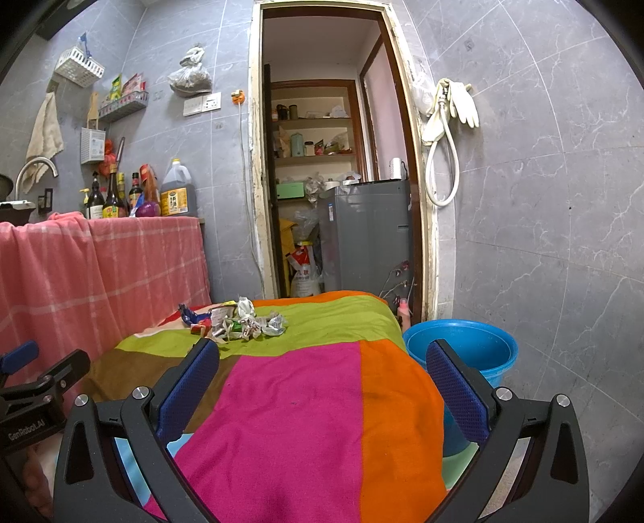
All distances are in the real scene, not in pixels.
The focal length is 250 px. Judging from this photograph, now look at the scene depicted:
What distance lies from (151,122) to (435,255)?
1428 mm

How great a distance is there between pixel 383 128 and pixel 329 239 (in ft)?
3.349

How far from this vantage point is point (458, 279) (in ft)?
3.323

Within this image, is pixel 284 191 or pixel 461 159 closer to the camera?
pixel 461 159

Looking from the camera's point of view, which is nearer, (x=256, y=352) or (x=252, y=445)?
(x=252, y=445)

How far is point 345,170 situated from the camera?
223.6 cm

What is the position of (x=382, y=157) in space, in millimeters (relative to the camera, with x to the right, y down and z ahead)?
(508, -903, 1827)

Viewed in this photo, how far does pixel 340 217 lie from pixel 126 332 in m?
1.148

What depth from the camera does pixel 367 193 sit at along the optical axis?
4.334ft

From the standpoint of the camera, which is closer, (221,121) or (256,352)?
(256,352)

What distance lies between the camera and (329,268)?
1.670 meters

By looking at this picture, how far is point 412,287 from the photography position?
1254 mm

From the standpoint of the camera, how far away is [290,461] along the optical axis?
0.542ft

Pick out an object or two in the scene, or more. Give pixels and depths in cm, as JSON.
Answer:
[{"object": "blue plastic bucket", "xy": [467, 354], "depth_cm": 53.8}]

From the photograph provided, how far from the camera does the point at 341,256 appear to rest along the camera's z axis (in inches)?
53.57

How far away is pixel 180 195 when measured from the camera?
2.562 ft

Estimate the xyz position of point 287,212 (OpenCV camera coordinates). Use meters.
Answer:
(-0.270, -0.473, 2.064)

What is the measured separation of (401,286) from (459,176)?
0.703 meters
